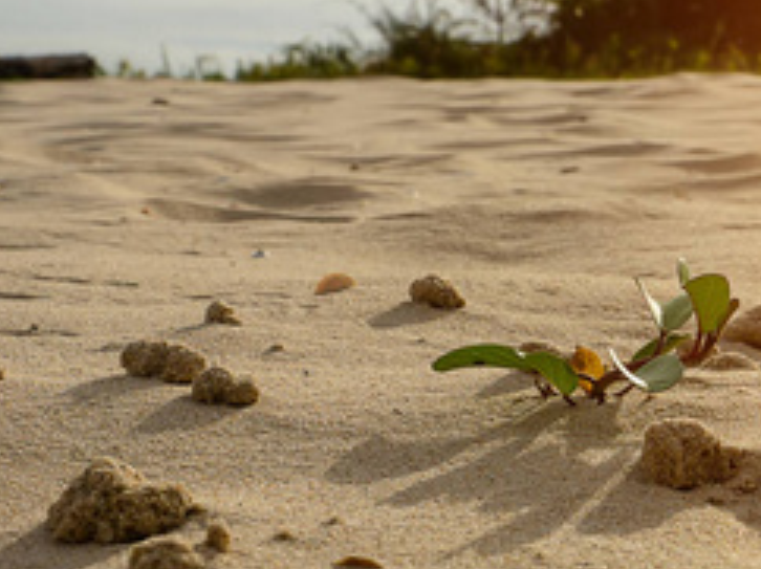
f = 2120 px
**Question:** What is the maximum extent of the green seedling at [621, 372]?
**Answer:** 15.4 cm

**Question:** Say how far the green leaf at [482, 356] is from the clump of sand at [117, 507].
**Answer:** 19.6 cm

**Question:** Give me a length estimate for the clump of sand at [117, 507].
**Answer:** 6.1 cm

